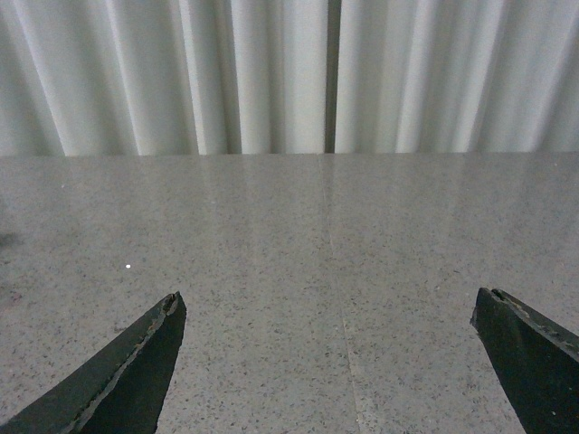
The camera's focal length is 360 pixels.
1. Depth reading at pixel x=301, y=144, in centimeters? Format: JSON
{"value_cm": 70.0}
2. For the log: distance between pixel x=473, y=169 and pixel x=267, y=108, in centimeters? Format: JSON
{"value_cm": 38.1}
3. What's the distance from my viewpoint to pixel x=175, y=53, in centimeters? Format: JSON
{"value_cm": 64.1}
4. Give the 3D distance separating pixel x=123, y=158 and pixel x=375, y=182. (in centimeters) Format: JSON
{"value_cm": 45.8}
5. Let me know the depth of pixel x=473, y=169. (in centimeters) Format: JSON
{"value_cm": 60.7}
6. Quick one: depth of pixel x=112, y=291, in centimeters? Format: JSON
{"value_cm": 34.7}
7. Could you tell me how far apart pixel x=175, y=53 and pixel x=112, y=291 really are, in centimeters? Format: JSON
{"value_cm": 47.3}
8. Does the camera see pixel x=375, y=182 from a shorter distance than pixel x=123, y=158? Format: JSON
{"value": true}
